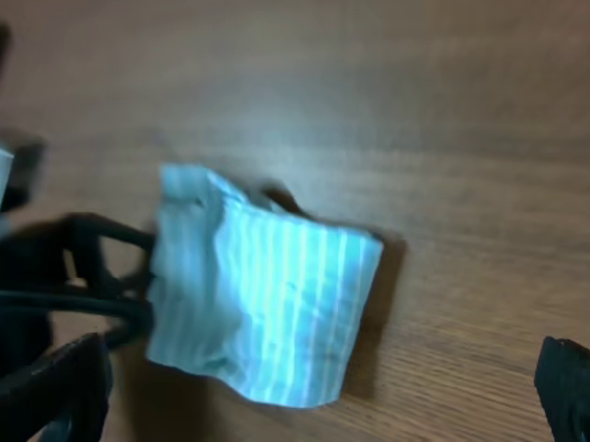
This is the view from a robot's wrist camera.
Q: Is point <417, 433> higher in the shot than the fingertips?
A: No.
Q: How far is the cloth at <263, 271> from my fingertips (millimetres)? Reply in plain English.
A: Looks like 165 millimeters.
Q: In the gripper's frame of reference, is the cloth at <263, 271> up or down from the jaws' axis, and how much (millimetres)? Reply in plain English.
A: You'd move 75 millimeters down.
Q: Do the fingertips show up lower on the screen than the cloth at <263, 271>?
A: Yes.
